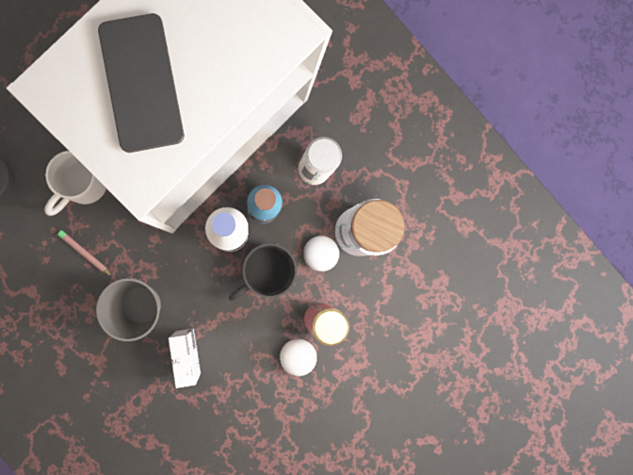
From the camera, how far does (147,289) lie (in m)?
0.952

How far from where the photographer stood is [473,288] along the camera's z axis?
40.07 inches

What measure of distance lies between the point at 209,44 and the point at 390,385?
61.3 cm

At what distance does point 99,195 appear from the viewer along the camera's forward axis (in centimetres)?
94.0

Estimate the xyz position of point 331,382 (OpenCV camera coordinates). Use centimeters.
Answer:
(2.4, 23.8, 98.4)

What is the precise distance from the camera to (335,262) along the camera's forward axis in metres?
0.954

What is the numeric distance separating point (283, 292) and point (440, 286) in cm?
28.6

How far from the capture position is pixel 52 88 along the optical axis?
2.177 feet

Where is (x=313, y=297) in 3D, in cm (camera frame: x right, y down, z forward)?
(-0.6, 9.9, 98.7)

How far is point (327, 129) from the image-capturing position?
1.002 metres

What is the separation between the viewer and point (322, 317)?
85.3cm

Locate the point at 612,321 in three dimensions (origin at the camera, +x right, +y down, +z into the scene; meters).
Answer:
(0.499, 0.143, 1.043)

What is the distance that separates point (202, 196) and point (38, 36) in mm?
379

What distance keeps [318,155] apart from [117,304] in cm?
39.2

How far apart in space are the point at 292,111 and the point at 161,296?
1.222 ft

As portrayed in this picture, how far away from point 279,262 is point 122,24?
45.0 cm

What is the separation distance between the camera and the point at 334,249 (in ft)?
3.102

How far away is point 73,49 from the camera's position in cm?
66.8
